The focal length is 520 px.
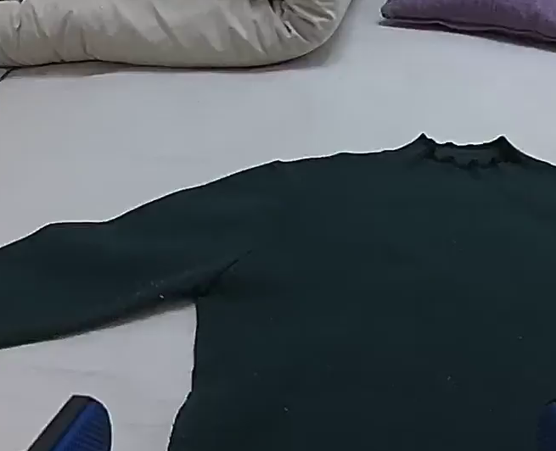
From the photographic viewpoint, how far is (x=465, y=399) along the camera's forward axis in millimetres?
280

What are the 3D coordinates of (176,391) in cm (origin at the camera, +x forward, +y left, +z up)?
(31.3, 6.6, -10.4)

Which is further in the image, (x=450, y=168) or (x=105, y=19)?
(x=105, y=19)

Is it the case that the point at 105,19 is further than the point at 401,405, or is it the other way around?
the point at 105,19

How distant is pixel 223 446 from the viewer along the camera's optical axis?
266mm

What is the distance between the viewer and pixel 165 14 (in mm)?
699

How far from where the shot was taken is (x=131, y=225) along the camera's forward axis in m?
0.434

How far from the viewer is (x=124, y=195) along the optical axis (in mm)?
486

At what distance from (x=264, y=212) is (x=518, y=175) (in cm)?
25.3

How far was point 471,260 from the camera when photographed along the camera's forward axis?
0.376 metres

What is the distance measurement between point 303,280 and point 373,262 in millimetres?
55

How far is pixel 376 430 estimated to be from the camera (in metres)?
0.270

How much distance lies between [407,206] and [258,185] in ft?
0.442

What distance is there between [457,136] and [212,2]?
0.398 meters

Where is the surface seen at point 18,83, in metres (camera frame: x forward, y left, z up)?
(0.760, 0.433, 0.236)

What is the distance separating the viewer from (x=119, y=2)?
2.320 ft

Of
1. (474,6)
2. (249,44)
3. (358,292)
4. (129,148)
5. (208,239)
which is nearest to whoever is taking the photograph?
(358,292)

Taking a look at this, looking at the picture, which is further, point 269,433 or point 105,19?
point 105,19

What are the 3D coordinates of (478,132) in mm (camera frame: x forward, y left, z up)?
(564, -231, 110)

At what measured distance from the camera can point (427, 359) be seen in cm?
30.5

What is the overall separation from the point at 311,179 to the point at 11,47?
61.6 centimetres

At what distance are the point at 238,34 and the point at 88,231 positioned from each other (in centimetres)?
39.3

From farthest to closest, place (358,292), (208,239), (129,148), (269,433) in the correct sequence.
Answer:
(129,148), (208,239), (358,292), (269,433)
